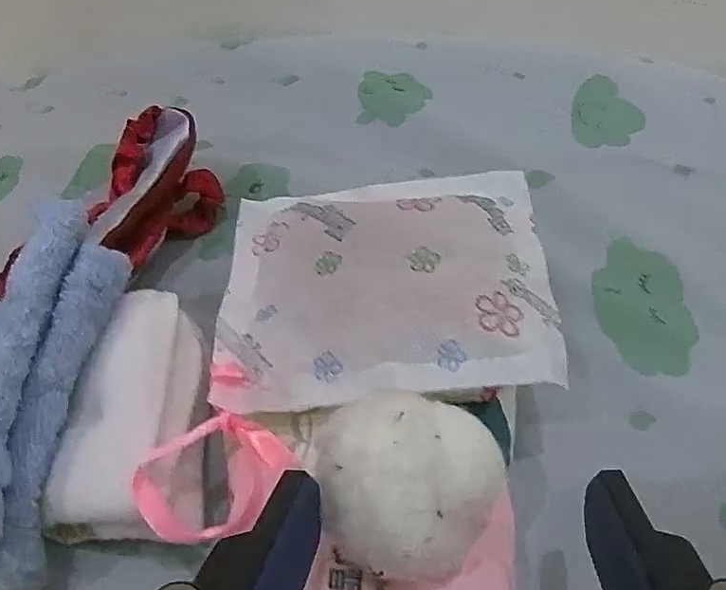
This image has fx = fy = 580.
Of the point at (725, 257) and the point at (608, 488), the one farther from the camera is the point at (725, 257).
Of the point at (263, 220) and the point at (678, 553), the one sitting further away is the point at (263, 220).
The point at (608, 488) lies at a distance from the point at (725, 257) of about 0.182 m.
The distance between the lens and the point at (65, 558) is 0.161 m.
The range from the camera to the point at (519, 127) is 0.307 m.
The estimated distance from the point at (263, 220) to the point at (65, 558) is 0.133 m.
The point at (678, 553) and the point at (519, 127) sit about 0.270 m from each other.
